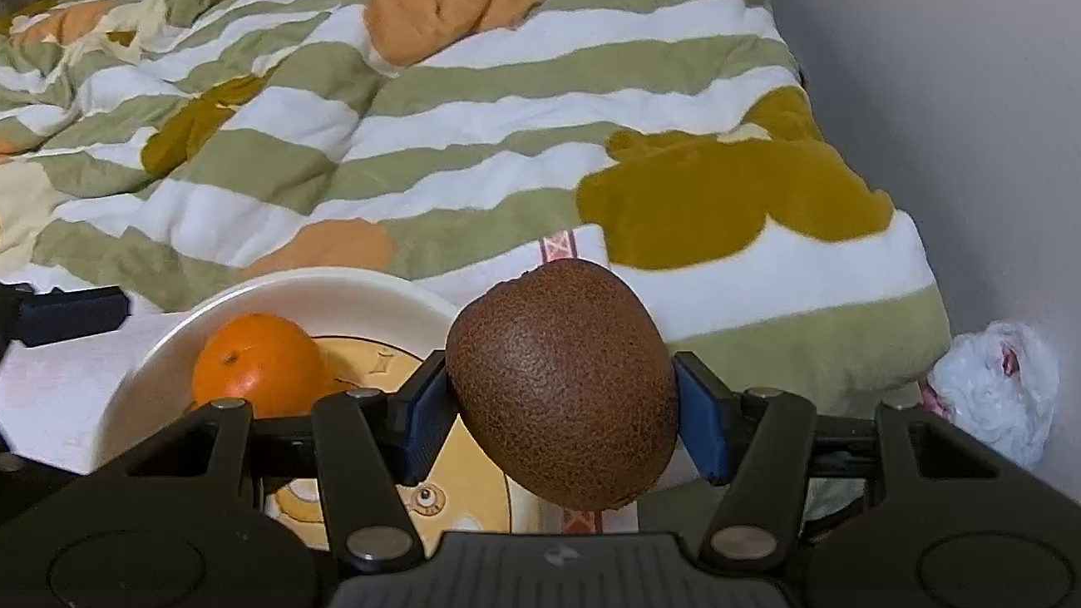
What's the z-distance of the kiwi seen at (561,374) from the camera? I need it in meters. It's 0.121 m away.
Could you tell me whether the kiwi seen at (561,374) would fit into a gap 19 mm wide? no
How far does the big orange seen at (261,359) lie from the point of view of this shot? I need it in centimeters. I'd say 21.0 cm.
